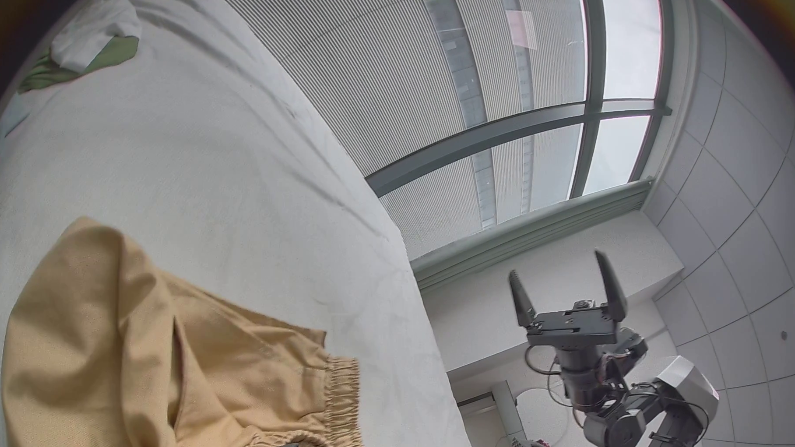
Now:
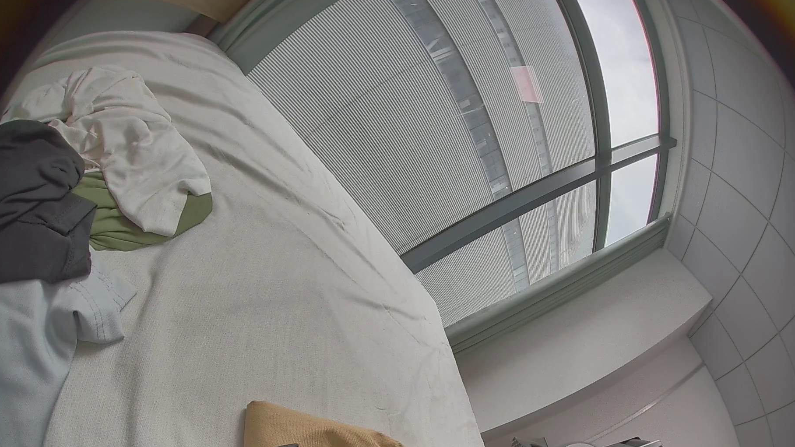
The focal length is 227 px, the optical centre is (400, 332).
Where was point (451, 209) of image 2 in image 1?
[421, 131]
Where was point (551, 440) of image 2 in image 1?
[512, 384]
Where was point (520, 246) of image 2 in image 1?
[490, 183]
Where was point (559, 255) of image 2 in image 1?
[531, 197]
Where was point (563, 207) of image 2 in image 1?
[541, 150]
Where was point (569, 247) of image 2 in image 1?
[543, 192]
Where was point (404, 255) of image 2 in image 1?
[367, 177]
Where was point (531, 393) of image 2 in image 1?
[492, 335]
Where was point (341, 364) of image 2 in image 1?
[264, 231]
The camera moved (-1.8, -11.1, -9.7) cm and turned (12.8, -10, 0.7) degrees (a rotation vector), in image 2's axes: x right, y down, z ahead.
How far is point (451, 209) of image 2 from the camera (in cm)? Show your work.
In image 1: (421, 131)
Lens distortion: too large to triangulate
Estimated depth ≈ 125.5 cm
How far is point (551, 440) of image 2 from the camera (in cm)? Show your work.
In image 1: (512, 384)
Lens distortion: too large to triangulate
Estimated depth ≈ 190.5 cm
